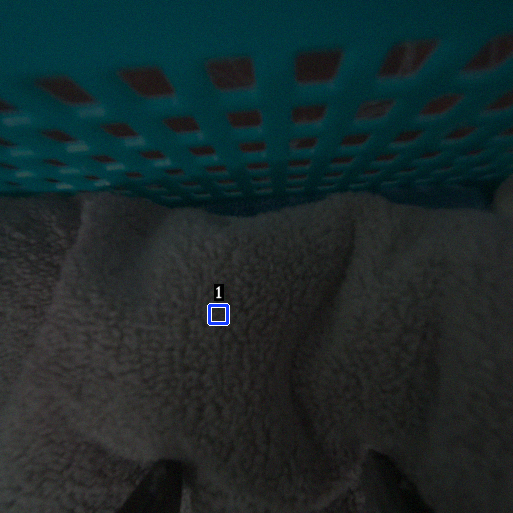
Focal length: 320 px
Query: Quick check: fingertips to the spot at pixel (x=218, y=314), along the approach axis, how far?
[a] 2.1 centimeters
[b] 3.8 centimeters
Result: a
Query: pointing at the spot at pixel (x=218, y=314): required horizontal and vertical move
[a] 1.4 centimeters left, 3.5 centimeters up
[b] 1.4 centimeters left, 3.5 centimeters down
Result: a
